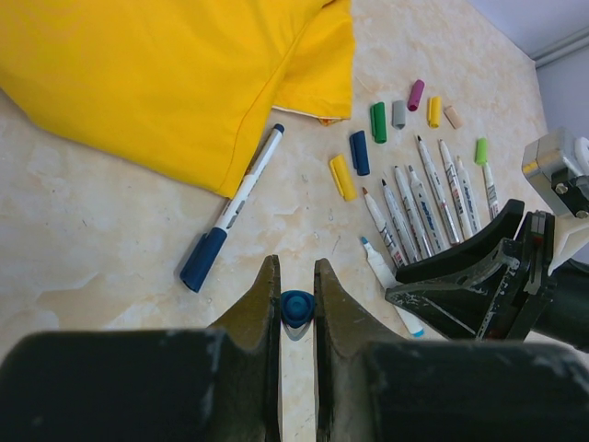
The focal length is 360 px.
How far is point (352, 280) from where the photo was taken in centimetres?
30.6

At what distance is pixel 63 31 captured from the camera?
0.16m

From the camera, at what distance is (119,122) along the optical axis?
18.6 centimetres

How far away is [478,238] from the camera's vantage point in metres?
0.28

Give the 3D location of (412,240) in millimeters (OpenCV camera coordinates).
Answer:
(116, 20, 368)

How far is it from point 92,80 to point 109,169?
51mm

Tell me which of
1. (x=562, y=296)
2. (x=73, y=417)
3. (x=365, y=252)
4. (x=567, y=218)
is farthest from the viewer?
(x=365, y=252)

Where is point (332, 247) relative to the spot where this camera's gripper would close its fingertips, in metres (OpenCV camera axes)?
(0.027, 0.002, 0.150)

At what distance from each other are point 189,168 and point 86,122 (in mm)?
58

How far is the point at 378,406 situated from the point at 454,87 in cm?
53.5

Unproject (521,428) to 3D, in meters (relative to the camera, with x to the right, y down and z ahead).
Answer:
(0.018, 0.017, 0.029)

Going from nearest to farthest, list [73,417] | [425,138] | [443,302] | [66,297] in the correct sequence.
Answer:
1. [73,417]
2. [66,297]
3. [443,302]
4. [425,138]

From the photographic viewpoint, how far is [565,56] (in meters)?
0.74

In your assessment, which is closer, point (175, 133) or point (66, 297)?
point (66, 297)

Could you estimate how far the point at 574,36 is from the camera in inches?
27.96

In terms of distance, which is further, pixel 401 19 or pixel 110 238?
pixel 401 19

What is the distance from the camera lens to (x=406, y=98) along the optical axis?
16.18 inches

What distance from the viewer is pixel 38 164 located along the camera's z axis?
185 mm

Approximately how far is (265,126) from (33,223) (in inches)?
6.49

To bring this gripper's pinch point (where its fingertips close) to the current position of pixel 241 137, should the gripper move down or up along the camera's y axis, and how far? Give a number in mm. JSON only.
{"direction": "up", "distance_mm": 76}

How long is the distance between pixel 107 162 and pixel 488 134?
0.52m

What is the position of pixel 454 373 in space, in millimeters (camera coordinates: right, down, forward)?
(14, 14, 32)

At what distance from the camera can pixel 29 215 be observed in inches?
7.04

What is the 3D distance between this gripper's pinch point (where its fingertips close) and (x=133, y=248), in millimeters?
112

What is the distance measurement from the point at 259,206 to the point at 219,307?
0.08 metres

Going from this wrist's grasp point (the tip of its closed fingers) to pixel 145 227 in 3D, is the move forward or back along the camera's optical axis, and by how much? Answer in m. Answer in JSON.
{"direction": "forward", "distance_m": 0.063}

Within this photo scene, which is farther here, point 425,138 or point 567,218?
point 425,138
